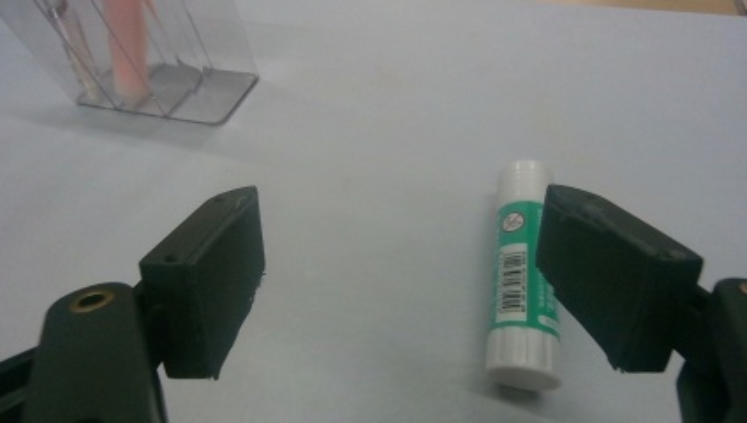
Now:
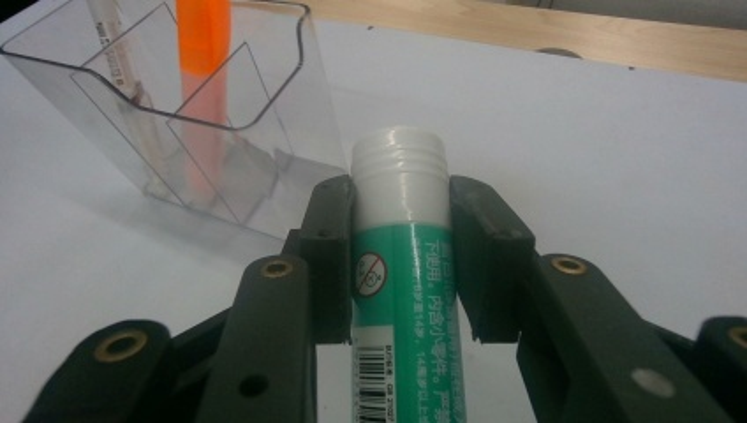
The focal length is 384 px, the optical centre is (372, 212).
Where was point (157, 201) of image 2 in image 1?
[90, 110]
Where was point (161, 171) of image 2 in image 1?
[90, 66]
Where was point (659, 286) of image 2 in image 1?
[493, 131]
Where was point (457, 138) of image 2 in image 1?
[351, 53]
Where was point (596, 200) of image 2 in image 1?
[454, 84]
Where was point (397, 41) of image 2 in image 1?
out of view
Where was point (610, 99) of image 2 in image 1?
[473, 23]
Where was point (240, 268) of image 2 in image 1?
[164, 147]
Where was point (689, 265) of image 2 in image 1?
[516, 117]
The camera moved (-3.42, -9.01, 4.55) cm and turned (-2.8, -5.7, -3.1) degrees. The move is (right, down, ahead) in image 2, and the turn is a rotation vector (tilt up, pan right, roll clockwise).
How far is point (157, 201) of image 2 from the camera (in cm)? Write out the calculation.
In image 1: (90, 110)
Lens distortion: small
Without the rotation = (90, 110) rotated by (2.8, 5.7, 3.1) degrees = (147, 83)
Parallax in y = 83 - 201 = -118 px
Pixels from centre = 83 - 212 = -129 px
Depth = (focal length * move down - pixels from centre * move ahead) / parallax = (384 * (-9.01) - (-129) * 4.55) / (-118) = (-3459.84 - (-586.95)) / (-118) = -2872.89 / (-118) = 24.3 cm
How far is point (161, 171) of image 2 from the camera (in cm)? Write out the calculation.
In image 1: (90, 66)
Lens distortion: small
Without the rotation = (90, 66) rotated by (2.8, 5.7, 3.1) degrees = (148, 41)
Parallax in y = 41 - 171 = -130 px
Pixels from centre = 41 - 212 = -171 px
Depth = (focal length * move down - pixels from centre * move ahead) / parallax = (384 * (-9.01) - (-171) * 4.55) / (-130) = (-3459.84 - (-778.05)) / (-130) = -2681.79 / (-130) = 20.6 cm
